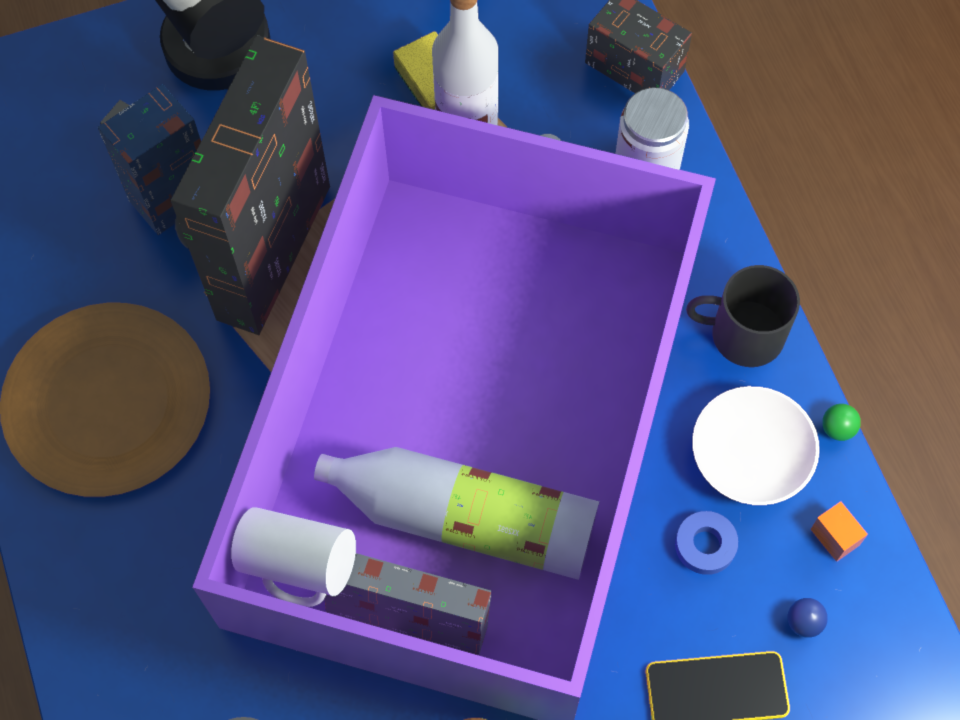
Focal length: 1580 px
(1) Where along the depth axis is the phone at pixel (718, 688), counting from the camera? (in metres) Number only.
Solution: 1.70
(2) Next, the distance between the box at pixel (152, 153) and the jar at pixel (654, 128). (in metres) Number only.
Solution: 0.58
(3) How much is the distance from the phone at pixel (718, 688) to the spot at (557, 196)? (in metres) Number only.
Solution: 0.60
